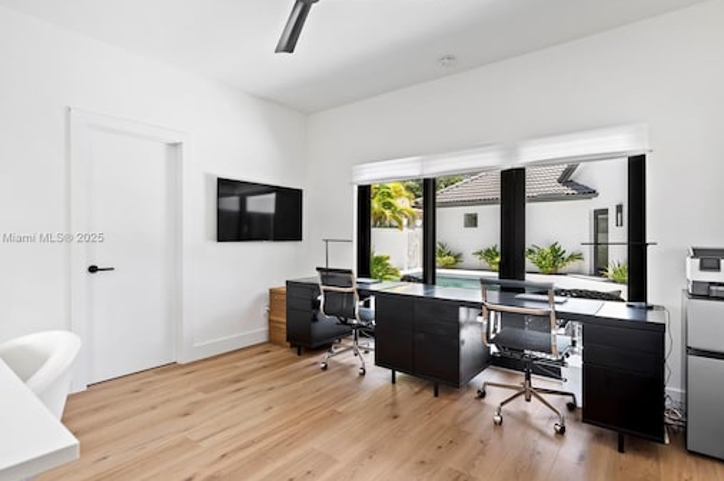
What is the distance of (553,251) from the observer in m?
3.31

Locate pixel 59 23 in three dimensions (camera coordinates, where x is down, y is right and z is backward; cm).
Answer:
(-160, -223, -298)

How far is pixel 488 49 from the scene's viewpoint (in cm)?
322

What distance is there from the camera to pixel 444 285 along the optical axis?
3.88 m

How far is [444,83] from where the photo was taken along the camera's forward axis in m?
3.80

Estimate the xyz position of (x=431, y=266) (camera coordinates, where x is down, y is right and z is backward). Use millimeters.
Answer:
(274, 725, -4021)

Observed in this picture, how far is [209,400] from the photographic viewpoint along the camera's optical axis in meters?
3.00

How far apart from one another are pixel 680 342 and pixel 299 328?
3.19 metres

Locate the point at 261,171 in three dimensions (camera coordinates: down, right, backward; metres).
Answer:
(-0.79, -1.13, -4.48)

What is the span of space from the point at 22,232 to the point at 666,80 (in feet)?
15.4

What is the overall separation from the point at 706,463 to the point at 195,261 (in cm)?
409

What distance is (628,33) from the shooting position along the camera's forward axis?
280cm

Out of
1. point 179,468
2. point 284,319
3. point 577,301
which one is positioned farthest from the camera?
point 284,319

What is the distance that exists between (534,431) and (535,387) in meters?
0.67

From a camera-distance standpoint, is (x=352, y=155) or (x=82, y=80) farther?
(x=352, y=155)

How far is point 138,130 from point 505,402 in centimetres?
367

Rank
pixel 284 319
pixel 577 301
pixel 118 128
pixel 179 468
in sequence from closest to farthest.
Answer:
pixel 179 468
pixel 577 301
pixel 118 128
pixel 284 319

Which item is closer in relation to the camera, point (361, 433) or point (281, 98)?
point (361, 433)

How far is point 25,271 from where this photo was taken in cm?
292

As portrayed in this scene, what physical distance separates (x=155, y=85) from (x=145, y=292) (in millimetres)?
1878

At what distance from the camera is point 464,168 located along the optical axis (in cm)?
360

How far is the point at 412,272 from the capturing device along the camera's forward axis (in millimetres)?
4267

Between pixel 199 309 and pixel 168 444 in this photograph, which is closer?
pixel 168 444
